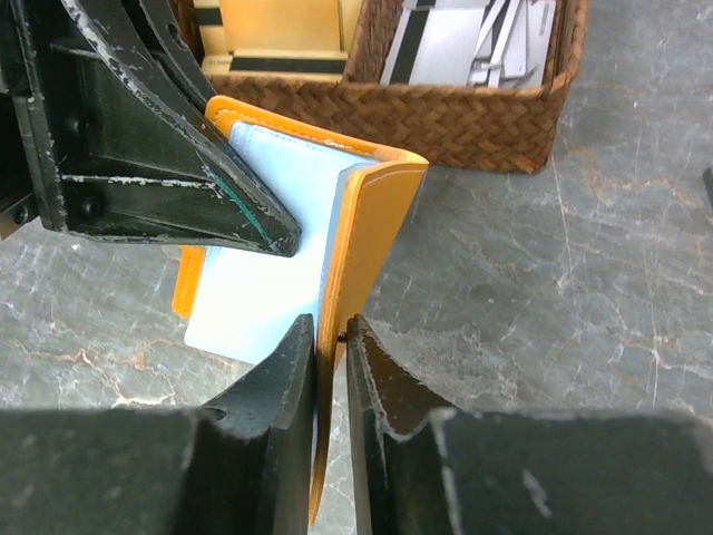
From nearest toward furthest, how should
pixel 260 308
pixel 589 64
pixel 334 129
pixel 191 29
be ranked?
pixel 260 308 < pixel 334 129 < pixel 589 64 < pixel 191 29

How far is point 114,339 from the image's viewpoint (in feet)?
1.046

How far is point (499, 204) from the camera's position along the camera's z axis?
293 millimetres

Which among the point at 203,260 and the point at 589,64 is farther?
the point at 589,64

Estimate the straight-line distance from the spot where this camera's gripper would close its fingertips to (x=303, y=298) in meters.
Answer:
0.029

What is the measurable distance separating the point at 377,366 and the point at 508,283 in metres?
0.197

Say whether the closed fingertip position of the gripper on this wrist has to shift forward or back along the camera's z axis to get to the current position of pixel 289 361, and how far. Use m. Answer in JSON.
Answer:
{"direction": "back", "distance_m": 0.047}

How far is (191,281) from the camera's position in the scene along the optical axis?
19.4 centimetres

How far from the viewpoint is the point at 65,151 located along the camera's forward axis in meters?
0.146

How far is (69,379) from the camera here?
317 millimetres

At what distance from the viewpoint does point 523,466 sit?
0.105ft

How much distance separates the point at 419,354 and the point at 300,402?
20.0 centimetres

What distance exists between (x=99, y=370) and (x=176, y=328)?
61 millimetres

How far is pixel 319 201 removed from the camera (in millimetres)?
165

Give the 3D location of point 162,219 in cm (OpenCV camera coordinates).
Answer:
(-7.1, -1.8, 17.1)

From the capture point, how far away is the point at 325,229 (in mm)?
168

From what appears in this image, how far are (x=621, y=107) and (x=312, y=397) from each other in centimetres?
27.7

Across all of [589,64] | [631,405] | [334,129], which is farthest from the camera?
[589,64]

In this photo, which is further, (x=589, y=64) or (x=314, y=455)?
(x=589, y=64)

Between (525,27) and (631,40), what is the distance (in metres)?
0.066

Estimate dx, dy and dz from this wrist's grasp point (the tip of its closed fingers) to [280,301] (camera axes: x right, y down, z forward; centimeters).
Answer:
(-2.0, -0.5, 2.9)

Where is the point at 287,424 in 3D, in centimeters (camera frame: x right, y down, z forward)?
(-1.0, 2.3, 7.1)

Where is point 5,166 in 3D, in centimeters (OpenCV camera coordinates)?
(-10.9, -3.1, 14.4)

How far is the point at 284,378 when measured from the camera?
0.303 ft

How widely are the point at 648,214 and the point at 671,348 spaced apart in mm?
74

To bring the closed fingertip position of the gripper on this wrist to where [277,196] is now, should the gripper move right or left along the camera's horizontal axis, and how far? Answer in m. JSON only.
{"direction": "left", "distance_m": 0.020}
